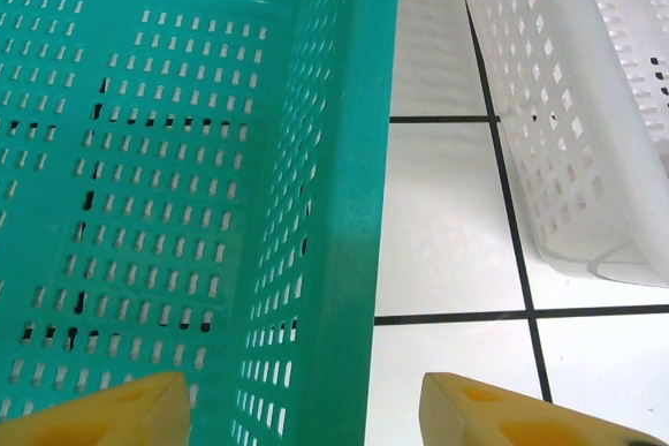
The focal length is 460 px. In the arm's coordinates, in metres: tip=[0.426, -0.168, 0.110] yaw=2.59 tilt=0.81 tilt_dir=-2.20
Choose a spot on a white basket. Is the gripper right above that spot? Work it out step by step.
White basket: pixel (572, 23)
Spot straight below the gripper: (305, 393)
Error right in the image ~ 0.073 m
Error up in the image ~ 0.094 m
Image right, in the arm's axes = (cos(yaw), sin(yaw)) = (cos(2.59), sin(2.59)) = (-0.852, 0.524)
Image up, in the arm's axes = (-sin(yaw), cos(yaw)) = (-0.524, -0.852)
Move = error right * image right + error up * image up = 0.073 * (-0.852, 0.524) + 0.094 * (-0.524, -0.852) = (-0.111, -0.042) m
New position = tip + move = (0.426, -0.168) + (-0.111, -0.042) = (0.315, -0.210) m
Length of the move = sqrt((-0.111)**2 + (-0.042)**2) = 0.119 m
Lined up (within 0.02 m)? 0.119 >= 0.02, so no
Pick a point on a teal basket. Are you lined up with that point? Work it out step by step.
Teal basket: pixel (160, 118)
Spot straight below the gripper: (305, 393)
Error right in the image ~ -0.062 m
Error up in the image ~ 0.125 m
Image right, in the arm's axes = (cos(yaw), sin(yaw)) = (cos(2.59), sin(2.59)) = (-0.852, 0.524)
Image up, in the arm's axes = (-sin(yaw), cos(yaw)) = (-0.524, -0.852)
Move = error right * image right + error up * image up = -0.062 * (-0.852, 0.524) + 0.125 * (-0.524, -0.852) = (-0.013, -0.139) m
New position = tip + move = (0.426, -0.168) + (-0.013, -0.139) = (0.413, -0.307) m
Length of the move = sqrt((-0.013)**2 + (-0.139)**2) = 0.140 m
Lined up (within 0.02 m)? 0.140 >= 0.02, so no
